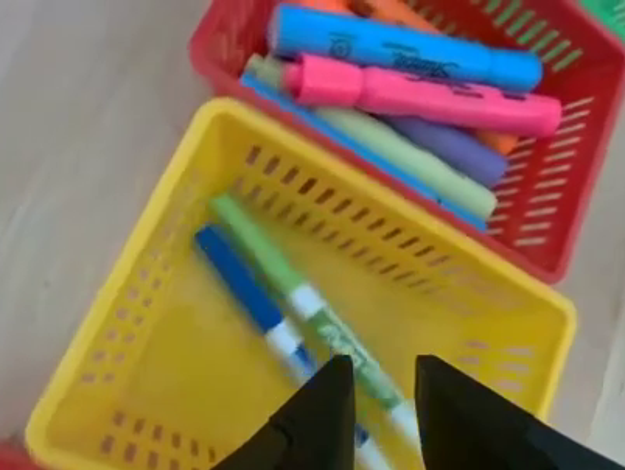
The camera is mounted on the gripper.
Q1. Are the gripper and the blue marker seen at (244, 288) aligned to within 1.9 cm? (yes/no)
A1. no

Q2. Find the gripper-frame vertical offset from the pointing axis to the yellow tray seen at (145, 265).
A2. Looks like 1.0 cm up.

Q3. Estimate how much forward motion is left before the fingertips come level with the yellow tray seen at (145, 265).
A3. 4.5 cm along the approach axis.

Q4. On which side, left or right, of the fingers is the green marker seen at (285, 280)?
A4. Confirmed: left.

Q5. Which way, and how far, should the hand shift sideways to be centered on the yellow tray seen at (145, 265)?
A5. About 6.6 cm left.

